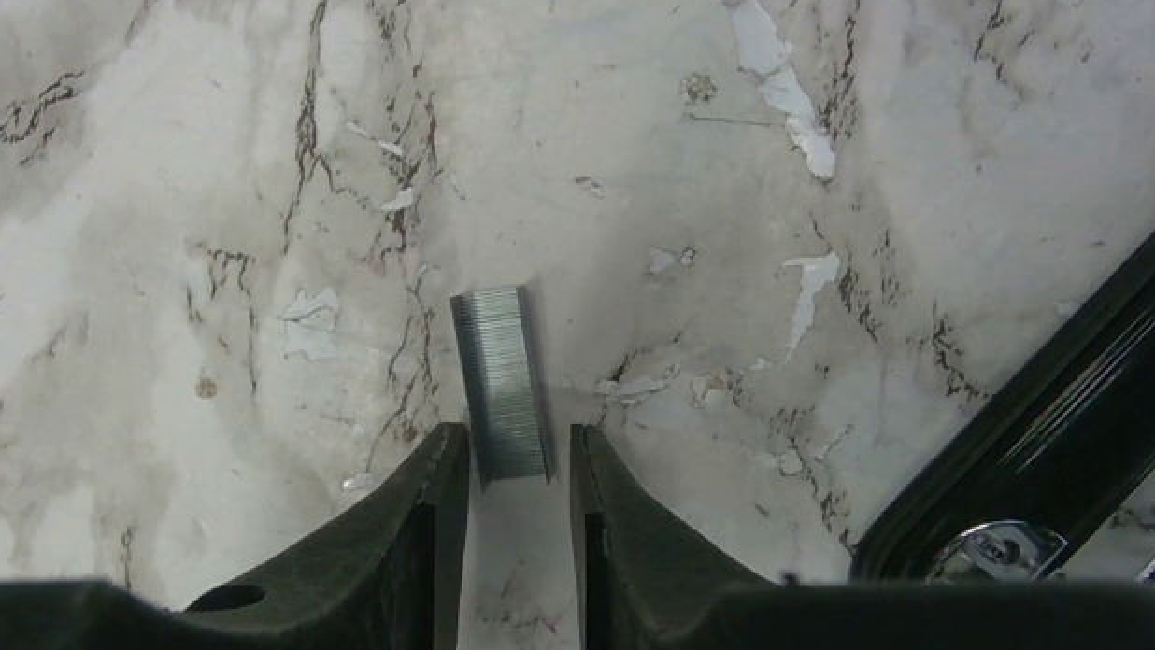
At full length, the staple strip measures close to 3.6 cm.
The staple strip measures 1.4 cm across.
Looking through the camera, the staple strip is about 15.2 cm away.
